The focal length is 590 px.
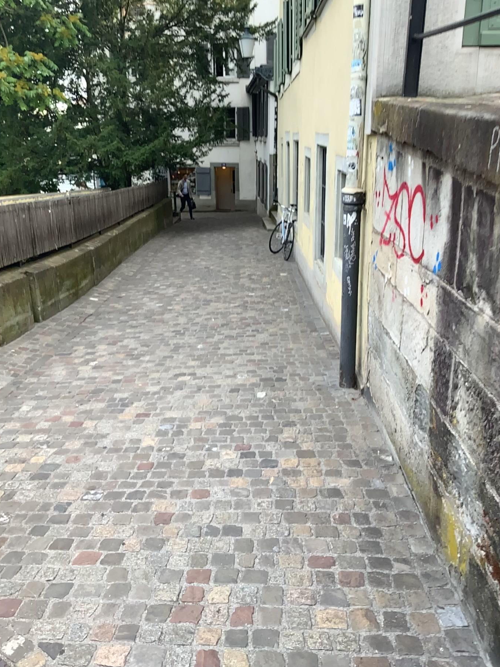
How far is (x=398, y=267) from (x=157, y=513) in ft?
5.76

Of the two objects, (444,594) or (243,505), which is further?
(243,505)

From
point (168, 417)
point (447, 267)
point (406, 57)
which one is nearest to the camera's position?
point (447, 267)

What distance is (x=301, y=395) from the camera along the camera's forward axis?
4110mm

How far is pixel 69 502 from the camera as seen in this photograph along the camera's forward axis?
9.33 ft

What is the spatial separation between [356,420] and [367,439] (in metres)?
0.28

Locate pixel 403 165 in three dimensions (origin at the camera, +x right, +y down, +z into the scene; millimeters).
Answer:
(791, -864, 3016)

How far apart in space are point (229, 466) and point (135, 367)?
193 cm

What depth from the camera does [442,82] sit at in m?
3.39

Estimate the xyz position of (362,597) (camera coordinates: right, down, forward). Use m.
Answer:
(0.41, 0.95, 2.15)

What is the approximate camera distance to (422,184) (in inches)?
99.6

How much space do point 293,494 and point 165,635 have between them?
1.03 meters

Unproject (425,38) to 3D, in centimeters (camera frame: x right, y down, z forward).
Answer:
(101, -169, 335)

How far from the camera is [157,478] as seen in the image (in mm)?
3066

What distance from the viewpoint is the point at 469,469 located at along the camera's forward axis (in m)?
1.92

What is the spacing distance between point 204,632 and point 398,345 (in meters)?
1.76

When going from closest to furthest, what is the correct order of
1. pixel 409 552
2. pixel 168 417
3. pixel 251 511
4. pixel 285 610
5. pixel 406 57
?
pixel 285 610
pixel 409 552
pixel 251 511
pixel 406 57
pixel 168 417

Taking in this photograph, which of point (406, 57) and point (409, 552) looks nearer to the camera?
point (409, 552)

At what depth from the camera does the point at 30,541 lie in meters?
2.55

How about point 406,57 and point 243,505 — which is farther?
point 406,57

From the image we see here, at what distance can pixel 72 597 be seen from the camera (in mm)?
2208

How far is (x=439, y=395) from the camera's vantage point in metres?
2.35

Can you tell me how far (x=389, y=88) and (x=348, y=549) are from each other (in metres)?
2.55
